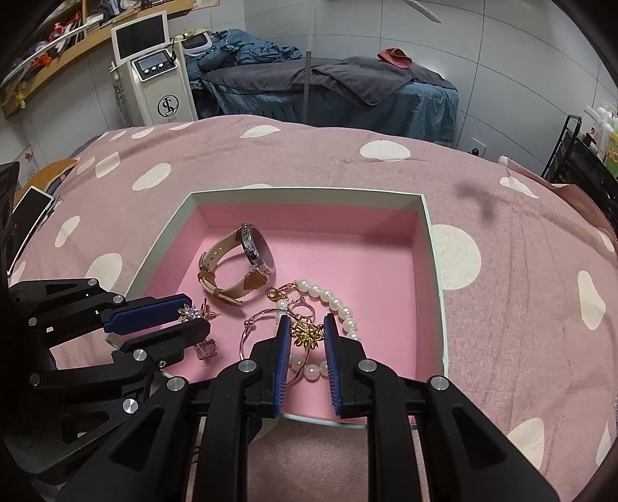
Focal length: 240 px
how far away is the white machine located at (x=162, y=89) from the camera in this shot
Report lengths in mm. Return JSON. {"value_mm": 852}
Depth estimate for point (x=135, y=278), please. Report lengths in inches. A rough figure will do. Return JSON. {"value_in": 5}
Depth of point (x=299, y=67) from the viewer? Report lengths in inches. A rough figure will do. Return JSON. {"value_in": 32}
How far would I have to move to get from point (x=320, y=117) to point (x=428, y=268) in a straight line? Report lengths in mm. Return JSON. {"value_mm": 755}
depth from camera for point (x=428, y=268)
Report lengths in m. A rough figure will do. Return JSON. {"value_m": 0.13}
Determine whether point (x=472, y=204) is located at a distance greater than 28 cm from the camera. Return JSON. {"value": false}
